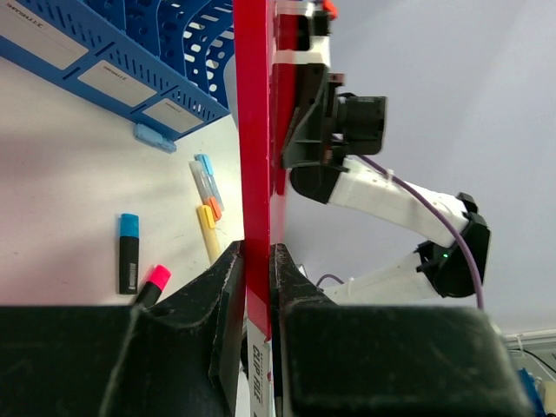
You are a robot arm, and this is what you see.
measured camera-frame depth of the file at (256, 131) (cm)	11.8
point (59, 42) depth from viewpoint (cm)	36.4
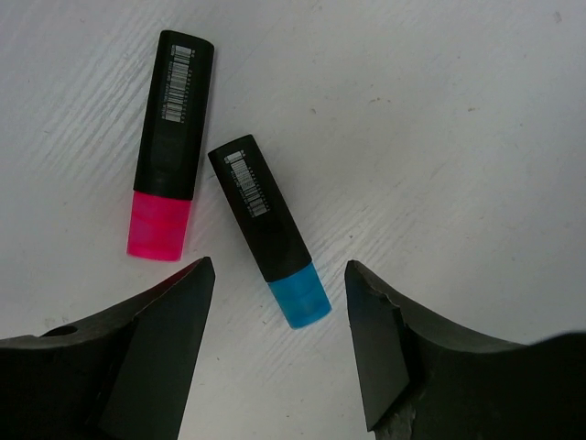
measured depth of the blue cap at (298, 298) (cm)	19.1
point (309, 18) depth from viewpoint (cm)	17.2
